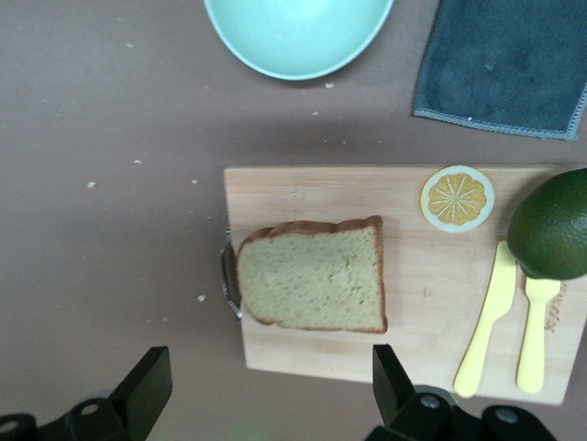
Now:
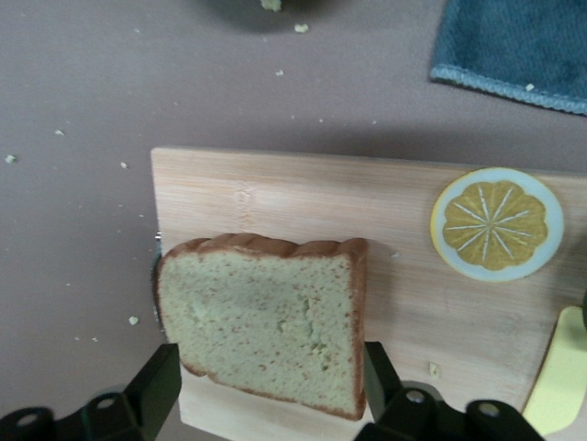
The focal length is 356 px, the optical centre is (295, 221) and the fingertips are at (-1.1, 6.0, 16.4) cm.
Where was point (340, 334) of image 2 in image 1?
[370, 277]
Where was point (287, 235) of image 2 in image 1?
[327, 219]
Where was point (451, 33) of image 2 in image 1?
[424, 90]
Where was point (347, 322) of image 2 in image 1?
[374, 268]
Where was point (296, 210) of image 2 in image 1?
[333, 202]
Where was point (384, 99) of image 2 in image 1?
[385, 127]
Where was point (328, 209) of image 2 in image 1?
[355, 199]
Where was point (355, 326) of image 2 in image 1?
[380, 270]
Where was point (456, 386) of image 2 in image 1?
[442, 301]
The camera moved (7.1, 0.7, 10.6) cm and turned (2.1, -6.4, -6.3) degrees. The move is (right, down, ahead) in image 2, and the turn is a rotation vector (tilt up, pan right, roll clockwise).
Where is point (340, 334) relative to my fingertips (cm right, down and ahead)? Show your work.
In image 1: (370, 277)
Lens distortion: small
Without the rotation = (370, 277) rotated by (-2.1, 6.4, 6.3) degrees = (406, 303)
Parallax in x = 406 − 340 = 66 px
Pixels from centre = 406 − 295 = 111 px
Depth = (focal length × move right − pixels from centre × move ahead) ÷ parallax = (356 × 7.1 − 111 × 10.6) ÷ 66 = (2527.6 − 1176.6) ÷ 66 = 1351 ÷ 66 = 20.5 cm
Right of the camera = (x − centre x) × depth ÷ focal length = (340 − 295) × 20.5 ÷ 356 = 2.6 cm
Down from the camera = (y − centre y) × depth ÷ focal length = (334 − 221) × 20.5 ÷ 356 = 6.5 cm
Offset = (right, down, depth) − fingertips = (2.6, 6.5, 20.5) − (-1.1, 6.0, 16.4) = (3.7, 0.5, 4.1) cm
Between the fingers? no
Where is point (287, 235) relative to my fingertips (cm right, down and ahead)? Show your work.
In image 1: (327, 219)
Lens distortion: small
Without the rotation = (327, 219) rotated by (-2.1, 6.4, 6.3) degrees = (367, 238)
Parallax in x = 367 − 287 = 80 px
Pixels from centre = 367 − 295 = 72 px
Depth = (focal length × move right − pixels from centre × move ahead) ÷ parallax = (356 × 7.1 − 72 × 10.6) ÷ 80 = (2527.6 − 763.2) ÷ 80 = 1764.4 ÷ 80 = 22.1 cm
Right of the camera = (x − centre x) × depth ÷ focal length = (287 − 295) × 22.1 ÷ 356 = -0.5 cm
Down from the camera = (y − centre y) × depth ÷ focal length = (235 − 221) × 22.1 ÷ 356 = 0.9 cm
Offset = (right, down, depth) − fingertips = (-0.5, 0.9, 22.1) − (-1.1, 6.0, 16.4) = (0.6, -5.1, 5.7) cm
Between the fingers? no
